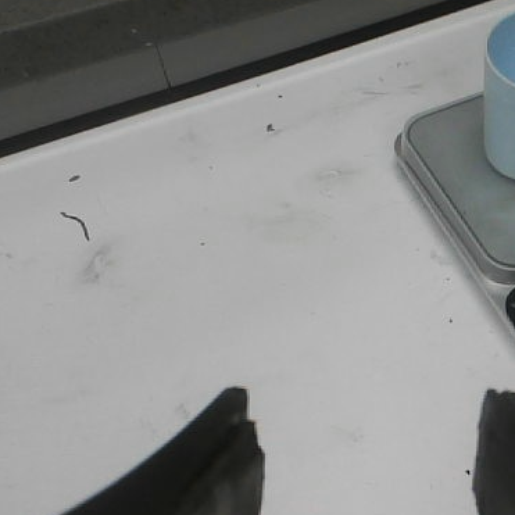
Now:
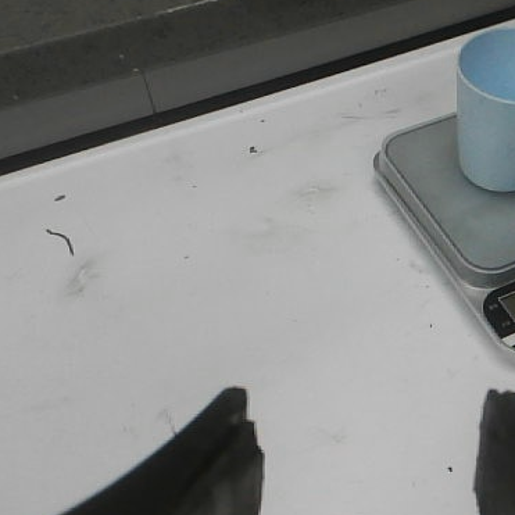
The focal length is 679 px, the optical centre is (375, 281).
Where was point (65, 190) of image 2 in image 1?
[80, 170]
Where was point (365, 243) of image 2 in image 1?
[385, 231]
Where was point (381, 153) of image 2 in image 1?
[402, 136]
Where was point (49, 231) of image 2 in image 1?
[64, 214]
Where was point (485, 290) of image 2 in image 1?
[507, 287]
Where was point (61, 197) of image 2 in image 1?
[76, 178]
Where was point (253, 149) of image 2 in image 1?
[270, 127]
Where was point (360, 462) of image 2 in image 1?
[377, 463]
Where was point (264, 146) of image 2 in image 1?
[282, 124]
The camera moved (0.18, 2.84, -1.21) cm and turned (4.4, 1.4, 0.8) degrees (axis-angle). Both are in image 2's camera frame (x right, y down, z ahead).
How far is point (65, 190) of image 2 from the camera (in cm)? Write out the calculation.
In image 1: (80, 170)
Lens distortion: small
Corrected for the turn = (80, 170) rotated by (-4.4, -1.4, -0.8) degrees = (62, 226)
Shift in y = 226 − 190 = 36 px
Pixels from centre = 226 − 281 = -55 px
Depth = (focal length × move down − pixels from centre × move ahead) ÷ shift = (679 × 2.84 − (-55) × (-1.21)) ÷ 36 = (1928.36 − 66.55) ÷ 36 = 1861.81 ÷ 36 = 51.7 cm
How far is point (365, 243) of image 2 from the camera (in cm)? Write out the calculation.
In image 1: (385, 231)
Lens distortion: small
Corrected for the turn = (385, 231) rotated by (-4.4, -1.4, -0.8) degrees = (368, 283)
Shift in y = 283 − 243 = 40 px
Pixels from centre = 283 − 281 = 2 px
Depth = (focal length × move down − pixels from centre × move ahead) ÷ shift = (679 × 2.84 − 2 × (-1.21)) ÷ 40 = (1928.36 − (-2.42)) ÷ 40 = 1930.78 ÷ 40 = 48.3 cm
